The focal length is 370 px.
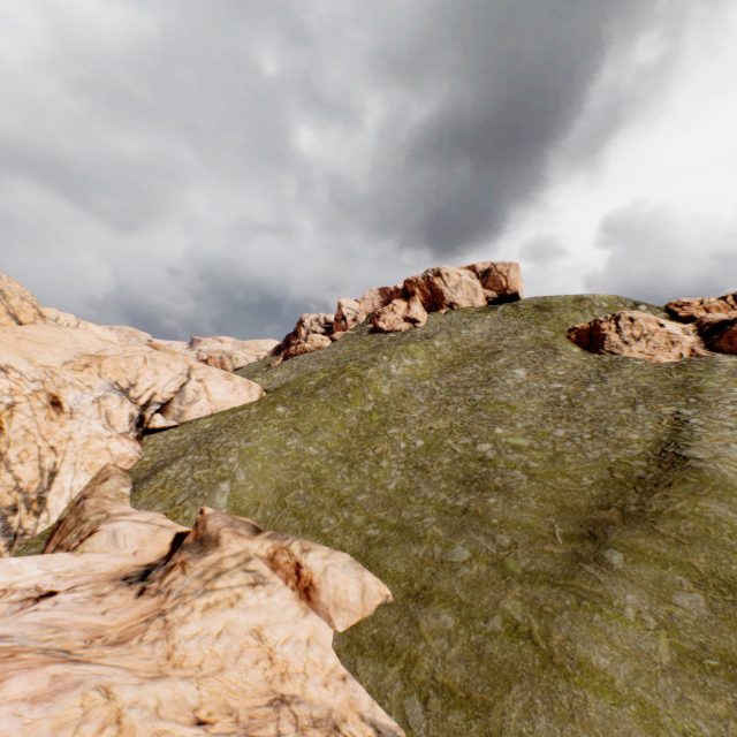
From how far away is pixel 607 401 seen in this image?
34.1 meters

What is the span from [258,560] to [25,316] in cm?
4614

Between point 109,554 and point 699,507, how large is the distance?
2898cm

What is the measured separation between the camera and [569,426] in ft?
102

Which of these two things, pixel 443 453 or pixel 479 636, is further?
pixel 443 453

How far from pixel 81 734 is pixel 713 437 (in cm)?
3243

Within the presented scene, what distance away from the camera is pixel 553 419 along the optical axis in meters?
32.8

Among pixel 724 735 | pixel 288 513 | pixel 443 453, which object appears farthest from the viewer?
pixel 443 453

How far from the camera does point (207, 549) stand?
17766mm

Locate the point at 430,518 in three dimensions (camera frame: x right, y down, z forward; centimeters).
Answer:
(370, 902, 2211)

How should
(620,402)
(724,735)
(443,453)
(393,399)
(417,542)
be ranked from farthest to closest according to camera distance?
(393,399) > (620,402) > (443,453) > (417,542) > (724,735)

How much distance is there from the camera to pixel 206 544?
59.2 feet

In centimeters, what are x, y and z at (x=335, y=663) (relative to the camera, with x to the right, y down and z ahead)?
(-118, 1061, 1323)

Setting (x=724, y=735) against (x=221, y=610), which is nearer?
(x=724, y=735)

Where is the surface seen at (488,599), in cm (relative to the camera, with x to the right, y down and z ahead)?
(490, 940, 1500)

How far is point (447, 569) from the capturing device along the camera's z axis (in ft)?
57.0

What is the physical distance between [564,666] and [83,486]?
1270 inches

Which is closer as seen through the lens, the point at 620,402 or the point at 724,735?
the point at 724,735

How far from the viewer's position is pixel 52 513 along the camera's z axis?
84.3 ft

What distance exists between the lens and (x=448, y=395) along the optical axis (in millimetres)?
42000

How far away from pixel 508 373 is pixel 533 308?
33.8 meters

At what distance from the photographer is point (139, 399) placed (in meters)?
36.0

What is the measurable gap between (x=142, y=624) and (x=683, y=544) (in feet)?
69.9
